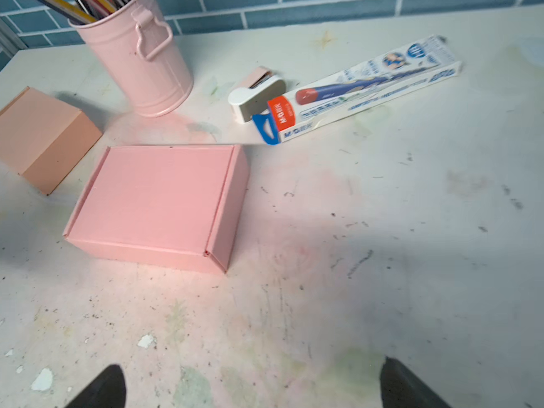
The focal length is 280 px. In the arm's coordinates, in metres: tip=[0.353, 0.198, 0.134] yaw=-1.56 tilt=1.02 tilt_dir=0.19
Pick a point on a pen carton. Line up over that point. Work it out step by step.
Pen carton: pixel (423, 62)
Going straight down, the gripper lands at: (296, 384)
Offset right in the image ≈ 0.155 m
Offset up in the image ≈ 0.260 m
Image right, in the arm's axes = (cos(yaw), sin(yaw)) = (cos(-1.56), sin(-1.56)) = (0.011, -1.000)
Image up, in the arm's axes = (-sin(yaw), cos(yaw)) = (1.000, 0.011)
Move = offset right · image right + offset up · image up = 0.155 · (0.011, -1.000) + 0.260 · (1.000, 0.011) = (0.262, -0.152) m
Target = tip + move = (0.353, 0.198) + (0.262, -0.152) = (0.615, 0.046) m
Distance to move = √(0.262² + (-0.152)²) = 0.303 m
Lined up to begin with (within 0.02 m)? 0.303 ≥ 0.02, so no
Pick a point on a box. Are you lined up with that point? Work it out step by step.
Box: pixel (40, 135)
Going straight down, the gripper lands at: (296, 384)
Offset right in the image ≈ -0.289 m
Offset up in the image ≈ 0.260 m
Image right, in the arm's axes = (cos(yaw), sin(yaw)) = (cos(-1.56), sin(-1.56)) = (0.011, -1.000)
Image up, in the arm's axes = (-sin(yaw), cos(yaw)) = (1.000, 0.011)
Move = offset right · image right + offset up · image up = -0.289 · (0.011, -1.000) + 0.260 · (1.000, 0.011) = (0.257, 0.292) m
Target = tip + move = (0.353, 0.198) + (0.257, 0.292) = (0.610, 0.490) m
Distance to move = √(0.257² + 0.292²) = 0.389 m
Lined up (within 0.02 m)? 0.389 ≥ 0.02, so no
